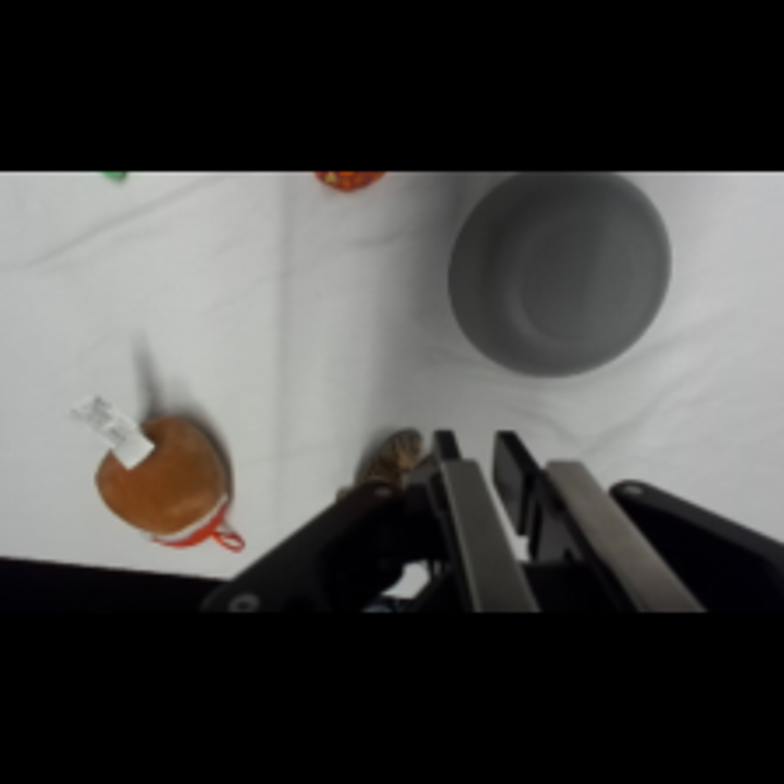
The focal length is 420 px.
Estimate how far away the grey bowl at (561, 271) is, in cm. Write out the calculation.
Real size ~ 15.7 cm
Edges: (449, 276), (666, 276)
Apparent size = 666 - 449 = 217 px
Distance from the camera = focal length * real size / apparent size = 420 * 15.7 / 217 = 30.4 cm
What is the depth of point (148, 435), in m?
0.35
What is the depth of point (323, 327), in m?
0.38
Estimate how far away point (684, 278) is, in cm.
35.7
